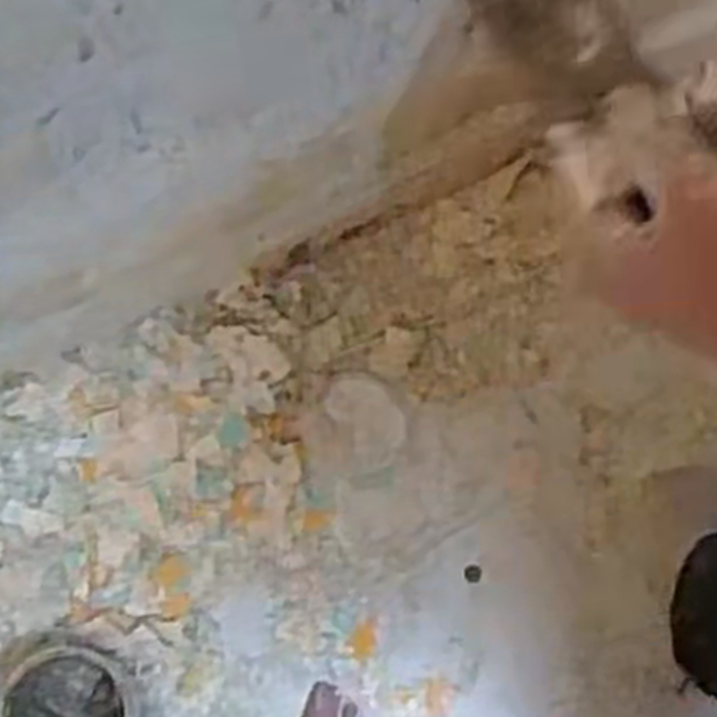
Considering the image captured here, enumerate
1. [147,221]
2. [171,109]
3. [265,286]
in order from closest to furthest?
[171,109] < [147,221] < [265,286]

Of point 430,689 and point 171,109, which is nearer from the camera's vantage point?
point 171,109

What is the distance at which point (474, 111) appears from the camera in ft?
3.705

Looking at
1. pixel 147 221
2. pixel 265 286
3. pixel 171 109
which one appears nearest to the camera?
pixel 171 109

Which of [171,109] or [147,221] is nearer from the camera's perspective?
[171,109]

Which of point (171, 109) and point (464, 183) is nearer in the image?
point (171, 109)

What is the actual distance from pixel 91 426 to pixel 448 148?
42.8cm

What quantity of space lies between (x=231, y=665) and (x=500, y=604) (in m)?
0.258

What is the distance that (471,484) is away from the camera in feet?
3.832

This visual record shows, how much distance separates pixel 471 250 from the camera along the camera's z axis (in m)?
1.218

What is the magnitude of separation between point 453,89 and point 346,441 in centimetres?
34.2

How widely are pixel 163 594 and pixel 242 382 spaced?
0.209 meters

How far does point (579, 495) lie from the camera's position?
1164 millimetres

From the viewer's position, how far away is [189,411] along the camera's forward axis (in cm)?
112.6

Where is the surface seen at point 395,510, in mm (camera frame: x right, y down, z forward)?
(35, 146, 1158)

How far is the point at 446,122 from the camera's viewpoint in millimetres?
1135

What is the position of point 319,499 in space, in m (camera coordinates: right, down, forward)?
(-0.037, 0.133, 1.147)

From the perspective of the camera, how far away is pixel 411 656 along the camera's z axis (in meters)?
1.121

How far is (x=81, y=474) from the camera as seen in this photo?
1.111 metres

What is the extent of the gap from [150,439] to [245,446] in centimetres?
8.8

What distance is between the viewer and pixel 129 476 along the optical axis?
1115 millimetres

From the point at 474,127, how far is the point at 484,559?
41.0cm

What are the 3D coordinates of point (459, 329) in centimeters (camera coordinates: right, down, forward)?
(10.0, -2.8, 120.1)
